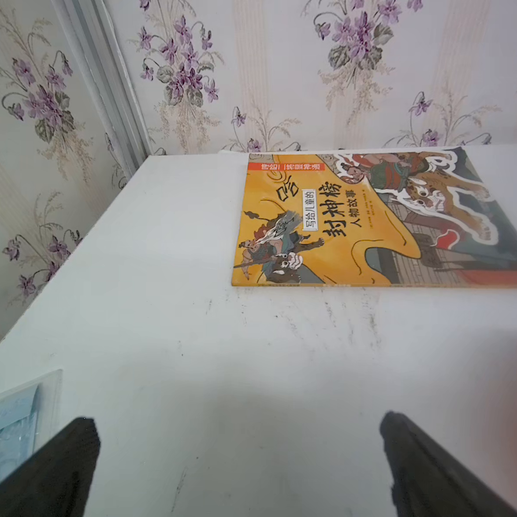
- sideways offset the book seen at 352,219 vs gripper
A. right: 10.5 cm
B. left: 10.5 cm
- A. right: 10.5 cm
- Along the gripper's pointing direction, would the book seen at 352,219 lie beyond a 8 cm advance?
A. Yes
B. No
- A. Yes
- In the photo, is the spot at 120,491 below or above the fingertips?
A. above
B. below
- B. below
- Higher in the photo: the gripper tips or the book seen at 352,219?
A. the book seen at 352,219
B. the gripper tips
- A. the book seen at 352,219
